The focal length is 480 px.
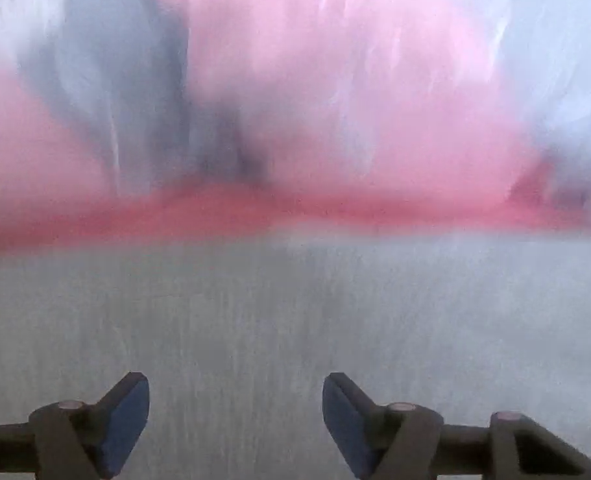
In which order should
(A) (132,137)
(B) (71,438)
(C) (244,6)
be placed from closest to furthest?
(B) (71,438) < (C) (244,6) < (A) (132,137)

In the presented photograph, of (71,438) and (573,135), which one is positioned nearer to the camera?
(71,438)

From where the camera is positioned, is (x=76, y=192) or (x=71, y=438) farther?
(x=76, y=192)

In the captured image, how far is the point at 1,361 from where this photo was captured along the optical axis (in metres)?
0.188

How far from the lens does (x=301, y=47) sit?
0.255 metres

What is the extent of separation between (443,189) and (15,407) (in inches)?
10.85

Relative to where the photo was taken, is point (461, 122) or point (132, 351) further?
point (461, 122)

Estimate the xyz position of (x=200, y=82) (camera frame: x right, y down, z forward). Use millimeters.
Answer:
(-57, -100, 288)

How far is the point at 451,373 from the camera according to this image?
0.609ft

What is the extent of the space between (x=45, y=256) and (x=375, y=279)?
0.202 m

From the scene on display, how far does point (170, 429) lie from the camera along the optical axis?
6.36 inches

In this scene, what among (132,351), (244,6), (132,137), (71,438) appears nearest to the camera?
(71,438)

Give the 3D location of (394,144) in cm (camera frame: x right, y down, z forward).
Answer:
(6.1, -5.8, 28.6)

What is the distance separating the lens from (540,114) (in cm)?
25.6

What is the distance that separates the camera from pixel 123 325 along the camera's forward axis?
0.702ft

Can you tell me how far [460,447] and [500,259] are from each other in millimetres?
196

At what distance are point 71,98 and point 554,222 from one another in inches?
13.14

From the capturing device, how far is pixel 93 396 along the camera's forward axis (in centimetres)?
17.3

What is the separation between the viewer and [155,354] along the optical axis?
0.647ft

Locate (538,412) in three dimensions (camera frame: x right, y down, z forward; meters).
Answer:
(0.098, 0.064, 0.165)

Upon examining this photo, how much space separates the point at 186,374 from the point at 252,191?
0.185 metres

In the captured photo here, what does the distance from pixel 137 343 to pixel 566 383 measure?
0.625ft

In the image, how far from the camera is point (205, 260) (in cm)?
26.5
